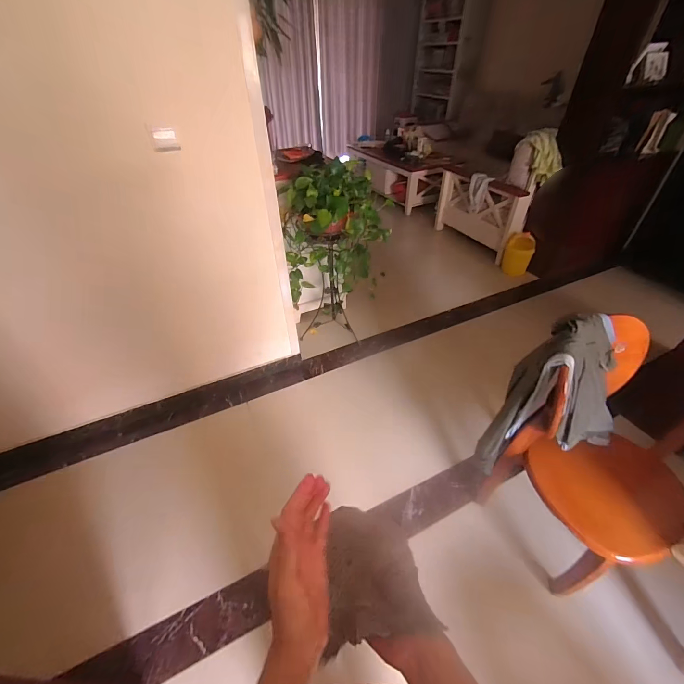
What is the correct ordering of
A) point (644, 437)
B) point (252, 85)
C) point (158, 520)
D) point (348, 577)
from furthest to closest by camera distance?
point (644, 437) > point (158, 520) > point (252, 85) > point (348, 577)

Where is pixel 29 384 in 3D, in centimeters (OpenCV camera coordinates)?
(-111.4, 15.0, 118.5)

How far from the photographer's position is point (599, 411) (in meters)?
0.966

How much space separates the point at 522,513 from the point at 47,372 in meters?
1.849

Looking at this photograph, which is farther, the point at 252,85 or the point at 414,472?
the point at 414,472

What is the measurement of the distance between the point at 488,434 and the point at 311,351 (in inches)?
49.01

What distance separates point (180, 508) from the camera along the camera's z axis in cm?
149.2

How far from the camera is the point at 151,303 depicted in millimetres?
1484

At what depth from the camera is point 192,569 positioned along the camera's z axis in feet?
4.727

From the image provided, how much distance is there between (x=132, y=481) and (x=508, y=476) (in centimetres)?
153.6

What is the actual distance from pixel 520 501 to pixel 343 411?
38.32 inches

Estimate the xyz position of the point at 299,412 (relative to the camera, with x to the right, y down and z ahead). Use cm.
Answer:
(-24.1, 40.2, 188.5)

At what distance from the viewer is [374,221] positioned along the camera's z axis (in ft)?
5.740

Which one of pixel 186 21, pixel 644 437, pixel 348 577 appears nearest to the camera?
pixel 348 577

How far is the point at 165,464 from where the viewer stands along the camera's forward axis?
4.879ft

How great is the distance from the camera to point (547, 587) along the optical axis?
1161 millimetres

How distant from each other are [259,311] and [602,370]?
59.43 inches

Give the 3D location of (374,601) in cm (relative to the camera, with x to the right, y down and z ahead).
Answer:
(3.4, 27.4, 35.2)

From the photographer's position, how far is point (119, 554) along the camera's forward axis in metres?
1.302

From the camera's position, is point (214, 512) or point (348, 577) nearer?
point (348, 577)

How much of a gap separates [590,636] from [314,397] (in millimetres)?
1423

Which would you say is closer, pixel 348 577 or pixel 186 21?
pixel 348 577

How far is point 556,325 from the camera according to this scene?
3.002 feet
